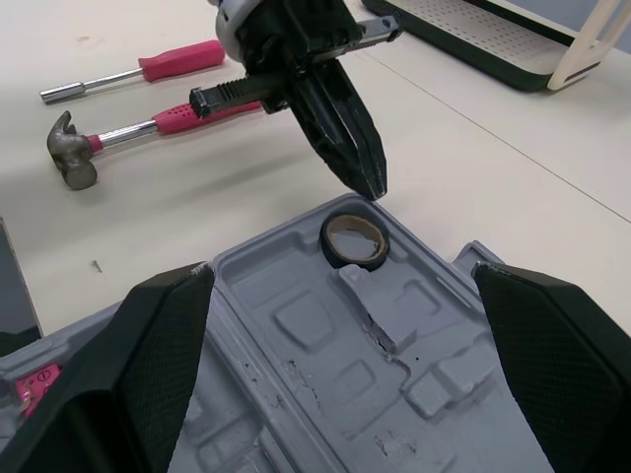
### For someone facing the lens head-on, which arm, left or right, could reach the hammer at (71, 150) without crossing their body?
right

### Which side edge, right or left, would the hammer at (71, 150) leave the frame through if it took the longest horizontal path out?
right

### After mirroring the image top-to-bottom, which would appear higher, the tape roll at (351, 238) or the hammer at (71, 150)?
the tape roll

